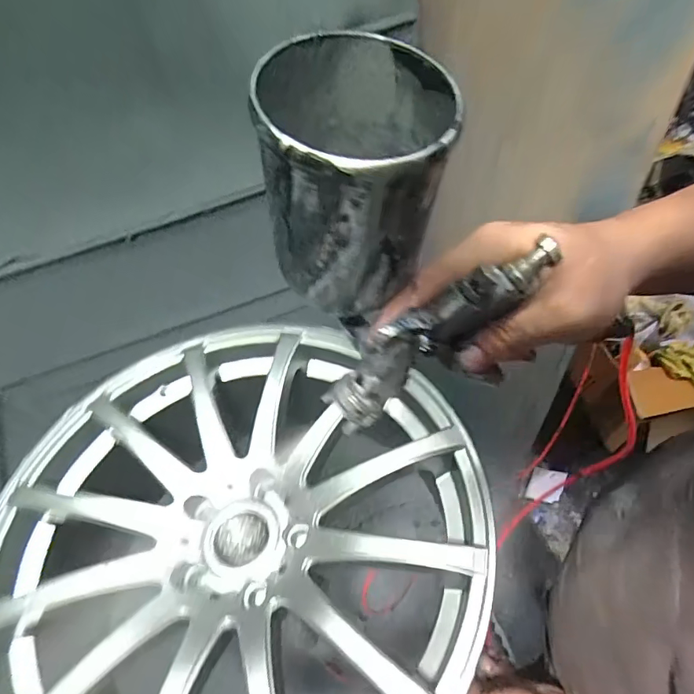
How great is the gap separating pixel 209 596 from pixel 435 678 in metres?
0.22

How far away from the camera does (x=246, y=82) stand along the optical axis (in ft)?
2.44

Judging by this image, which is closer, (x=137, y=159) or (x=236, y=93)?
(x=236, y=93)

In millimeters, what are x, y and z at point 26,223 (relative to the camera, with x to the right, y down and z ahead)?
(-667, -253, 1076)

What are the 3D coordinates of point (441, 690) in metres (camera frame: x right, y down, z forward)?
(0.072, 0.263, 0.347)

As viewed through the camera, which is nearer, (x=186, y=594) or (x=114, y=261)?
(x=186, y=594)

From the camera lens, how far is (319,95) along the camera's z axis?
0.23 m

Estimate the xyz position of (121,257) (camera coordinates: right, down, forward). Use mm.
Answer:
(-534, -209, 1206)

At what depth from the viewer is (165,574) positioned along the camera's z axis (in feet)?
1.51

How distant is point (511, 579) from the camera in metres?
1.28

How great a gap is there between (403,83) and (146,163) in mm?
895

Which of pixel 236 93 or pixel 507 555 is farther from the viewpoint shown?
pixel 507 555

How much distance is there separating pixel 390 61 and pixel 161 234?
3.490ft

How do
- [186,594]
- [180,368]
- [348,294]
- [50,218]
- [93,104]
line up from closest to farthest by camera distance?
[348,294], [186,594], [180,368], [93,104], [50,218]

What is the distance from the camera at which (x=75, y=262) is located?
1192mm

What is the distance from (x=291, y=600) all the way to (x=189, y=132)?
79.7 centimetres

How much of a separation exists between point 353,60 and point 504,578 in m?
1.40

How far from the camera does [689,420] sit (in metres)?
1.21

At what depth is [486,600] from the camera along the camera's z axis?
37.8 cm

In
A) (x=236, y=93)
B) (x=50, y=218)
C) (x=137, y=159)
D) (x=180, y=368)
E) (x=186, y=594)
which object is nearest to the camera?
(x=186, y=594)

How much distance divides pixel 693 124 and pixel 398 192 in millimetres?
1485

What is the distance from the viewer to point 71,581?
17.28 inches

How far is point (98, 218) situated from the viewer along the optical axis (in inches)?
43.06
